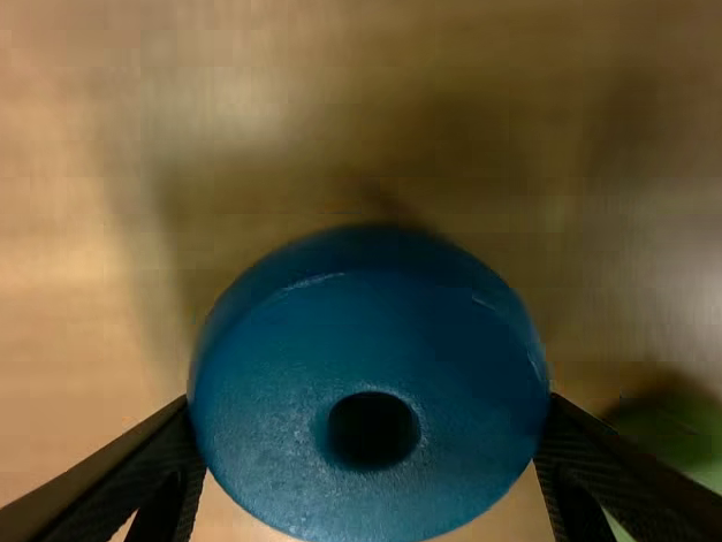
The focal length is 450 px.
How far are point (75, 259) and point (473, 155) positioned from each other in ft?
0.252

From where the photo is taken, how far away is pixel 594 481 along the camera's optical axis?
61 millimetres

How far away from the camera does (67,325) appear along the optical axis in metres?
0.092

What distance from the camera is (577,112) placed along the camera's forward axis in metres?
0.077

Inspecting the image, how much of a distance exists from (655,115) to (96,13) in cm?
9.2

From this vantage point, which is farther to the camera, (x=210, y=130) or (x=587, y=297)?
(x=587, y=297)

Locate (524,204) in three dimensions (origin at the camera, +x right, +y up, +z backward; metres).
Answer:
(0.031, 0.013, -0.085)

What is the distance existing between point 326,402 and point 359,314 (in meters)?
0.017

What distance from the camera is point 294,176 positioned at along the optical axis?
0.080m

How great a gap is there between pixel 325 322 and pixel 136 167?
0.140 feet

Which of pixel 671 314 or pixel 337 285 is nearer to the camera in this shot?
pixel 337 285

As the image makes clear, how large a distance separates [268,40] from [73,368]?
8.0 cm

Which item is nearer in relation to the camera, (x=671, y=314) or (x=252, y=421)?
(x=252, y=421)

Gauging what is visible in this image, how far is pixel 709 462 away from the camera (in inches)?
3.80

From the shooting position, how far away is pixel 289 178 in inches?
3.15

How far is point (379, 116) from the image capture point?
7.5 centimetres

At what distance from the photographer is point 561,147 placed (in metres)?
0.080

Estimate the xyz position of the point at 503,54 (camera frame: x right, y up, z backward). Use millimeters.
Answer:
(23, 35, -72)

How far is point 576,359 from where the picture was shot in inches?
4.10

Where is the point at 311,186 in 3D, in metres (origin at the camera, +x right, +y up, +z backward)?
(-0.009, 0.015, -0.081)

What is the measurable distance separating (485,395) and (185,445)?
0.049m
